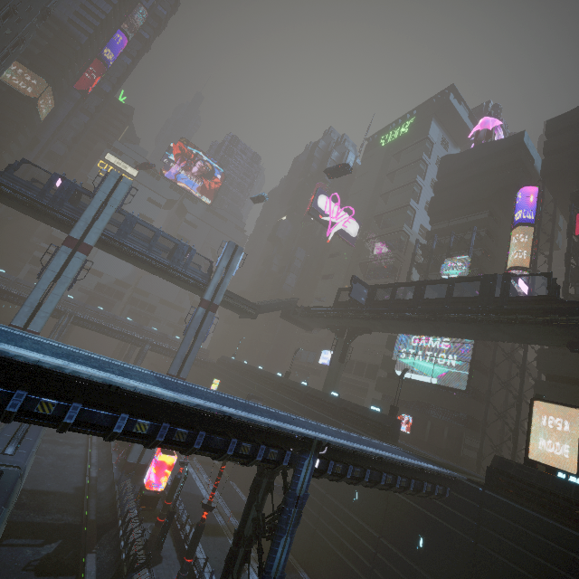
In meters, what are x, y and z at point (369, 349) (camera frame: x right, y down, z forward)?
(14.03, 10.54, 50.72)

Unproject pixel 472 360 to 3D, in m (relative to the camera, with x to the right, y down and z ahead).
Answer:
(19.70, 7.64, 31.12)

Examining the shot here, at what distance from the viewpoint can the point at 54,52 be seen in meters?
68.7

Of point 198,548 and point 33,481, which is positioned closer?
point 198,548

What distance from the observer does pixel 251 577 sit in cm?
2125

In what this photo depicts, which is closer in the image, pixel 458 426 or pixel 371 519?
pixel 371 519

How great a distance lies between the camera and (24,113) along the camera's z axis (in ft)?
212

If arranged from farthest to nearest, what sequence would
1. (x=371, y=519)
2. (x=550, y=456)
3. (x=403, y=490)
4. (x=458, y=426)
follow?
(x=458, y=426)
(x=550, y=456)
(x=371, y=519)
(x=403, y=490)

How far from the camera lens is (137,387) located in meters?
8.74

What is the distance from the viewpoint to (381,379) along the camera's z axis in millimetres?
39281

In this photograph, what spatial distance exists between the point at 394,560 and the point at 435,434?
47.6 feet

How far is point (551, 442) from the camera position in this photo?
80.2 ft

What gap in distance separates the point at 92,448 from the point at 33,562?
16.7m

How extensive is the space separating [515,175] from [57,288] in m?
53.6

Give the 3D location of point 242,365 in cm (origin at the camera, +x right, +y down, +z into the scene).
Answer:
(-816, 1323, 5069)

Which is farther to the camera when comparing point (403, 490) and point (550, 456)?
point (550, 456)

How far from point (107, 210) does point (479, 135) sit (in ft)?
178

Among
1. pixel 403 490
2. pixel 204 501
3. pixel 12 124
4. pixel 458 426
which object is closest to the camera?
pixel 403 490

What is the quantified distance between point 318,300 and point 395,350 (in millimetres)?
29478

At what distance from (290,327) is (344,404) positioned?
1746 inches

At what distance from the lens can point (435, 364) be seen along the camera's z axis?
34125mm

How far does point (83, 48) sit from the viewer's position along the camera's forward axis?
72688 millimetres

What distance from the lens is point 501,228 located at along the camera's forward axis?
40281 millimetres
